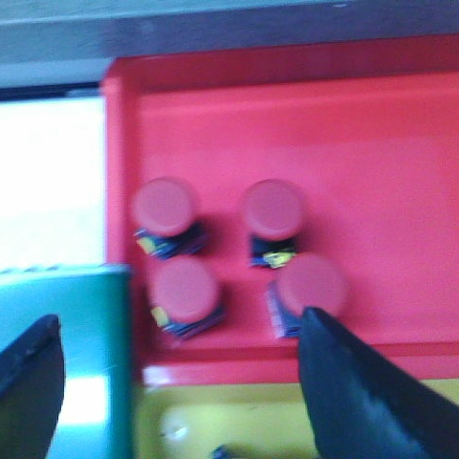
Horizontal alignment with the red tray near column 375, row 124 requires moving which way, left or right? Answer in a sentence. Compared with the jaws, the red tray near column 375, row 124 is off to the right.
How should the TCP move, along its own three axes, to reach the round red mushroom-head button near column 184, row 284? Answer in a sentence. In the end effector's own frame, reaching the round red mushroom-head button near column 184, row 284 takes a move of 0.001 m left, 0.053 m down and 0.131 m forward.
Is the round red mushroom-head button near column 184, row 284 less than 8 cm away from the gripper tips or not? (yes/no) no
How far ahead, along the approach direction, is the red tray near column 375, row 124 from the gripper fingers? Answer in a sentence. For the fingertips to be even with the red tray near column 375, row 124, the arm must advance 0.279 m.
